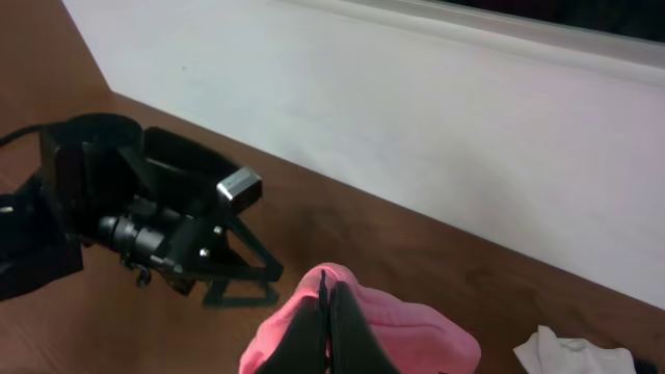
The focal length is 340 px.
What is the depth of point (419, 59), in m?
0.48
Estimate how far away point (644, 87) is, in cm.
37.4
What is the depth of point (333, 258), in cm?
62.4
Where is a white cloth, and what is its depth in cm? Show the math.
Position in the image: (551, 354)
Opposite edges: (514, 350), (626, 350)
Span in the image = 626 - 514 = 112 px
Real span ~ 15.8 cm
Distance from the camera = focal length * real span / span in the image = 340 * 15.8 / 112 = 48.0 cm
